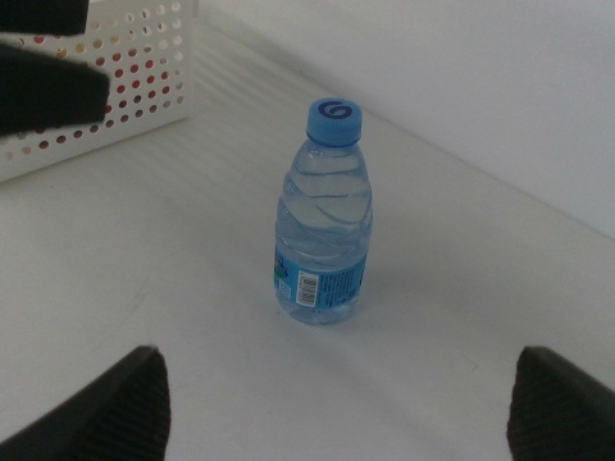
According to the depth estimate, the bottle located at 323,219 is 14.1 inches from the camera.
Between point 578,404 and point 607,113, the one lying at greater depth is point 607,113.
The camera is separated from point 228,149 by 22.6 inches.
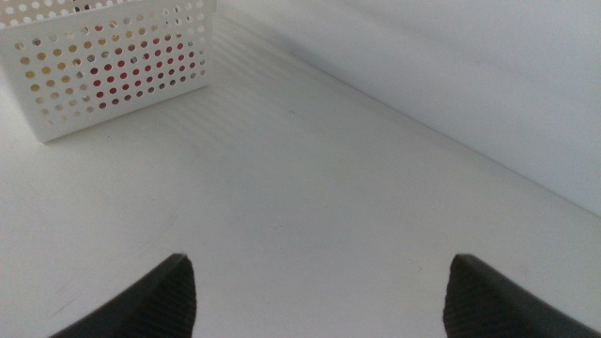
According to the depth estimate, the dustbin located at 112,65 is 18.9 inches from the camera.
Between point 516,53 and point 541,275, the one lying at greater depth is point 516,53.
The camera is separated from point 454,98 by 21.6 inches.
